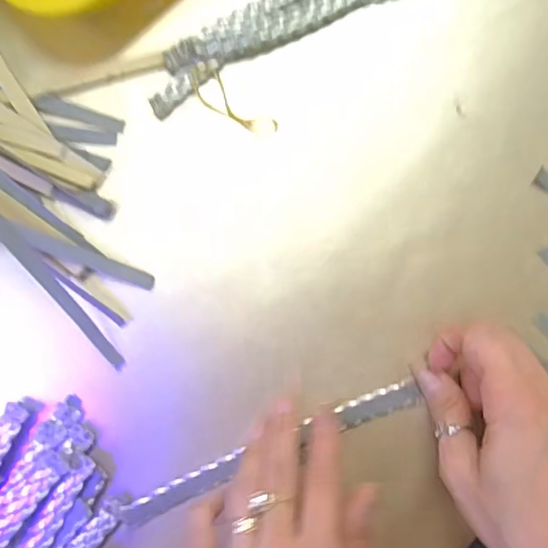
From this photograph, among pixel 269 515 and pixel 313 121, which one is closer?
pixel 269 515

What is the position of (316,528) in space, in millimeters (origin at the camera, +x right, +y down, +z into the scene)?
(19, 117, 247)

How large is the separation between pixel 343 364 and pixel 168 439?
4.13 inches

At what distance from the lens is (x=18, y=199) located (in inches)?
11.36

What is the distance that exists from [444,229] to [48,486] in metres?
0.253

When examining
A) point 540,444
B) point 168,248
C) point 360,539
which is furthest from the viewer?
point 168,248

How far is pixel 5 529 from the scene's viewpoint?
0.864 ft

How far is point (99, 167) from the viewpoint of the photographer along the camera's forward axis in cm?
30.2

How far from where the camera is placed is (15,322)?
0.298 m

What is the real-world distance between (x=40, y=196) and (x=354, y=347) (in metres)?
0.193

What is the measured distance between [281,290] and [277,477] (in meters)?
0.100

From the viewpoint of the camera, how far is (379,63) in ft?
1.035

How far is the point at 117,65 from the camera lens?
0.304 metres

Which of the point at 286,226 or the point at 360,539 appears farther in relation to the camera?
the point at 286,226

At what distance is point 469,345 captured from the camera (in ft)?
0.856

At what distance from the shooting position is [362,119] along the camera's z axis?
12.31 inches

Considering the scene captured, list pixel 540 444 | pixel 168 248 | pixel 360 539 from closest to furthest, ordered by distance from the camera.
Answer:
pixel 540 444, pixel 360 539, pixel 168 248

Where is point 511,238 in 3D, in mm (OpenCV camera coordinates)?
(137, -21, 310)

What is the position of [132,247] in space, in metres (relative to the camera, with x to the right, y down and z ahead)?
(-0.079, -0.015, 0.300)

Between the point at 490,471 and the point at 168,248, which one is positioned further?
the point at 168,248

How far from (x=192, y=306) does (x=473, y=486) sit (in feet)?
0.556

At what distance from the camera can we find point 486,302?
305mm

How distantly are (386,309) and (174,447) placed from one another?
5.54 inches
